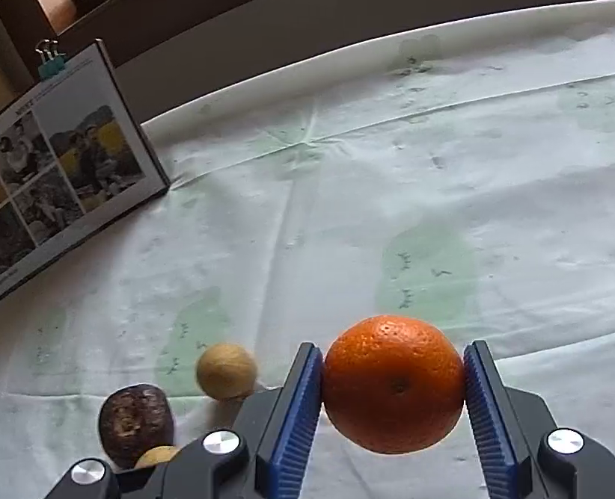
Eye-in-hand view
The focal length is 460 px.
(1) Give me the range from the camera to the spot at pixel (x=319, y=365). Reply in plain English.
Solution: About 119 mm.
(2) What's the z-distance of the spot at pixel (x=75, y=291) from the camera? Reply in plain English.
Solution: The depth is 331 mm.
(3) What's the distance to the spot at pixel (x=262, y=459) from the camera position? Reply in plain English.
Solution: 81 mm, roughly.
(4) Distance from camera: which is greater, the spot at pixel (x=371, y=63) or the spot at pixel (x=580, y=60)? Reply in plain English.
Solution: The more distant is the spot at pixel (x=371, y=63).
(5) Let me know the depth of the spot at pixel (x=279, y=187). Reply in plain English.
Solution: 299 mm, roughly.
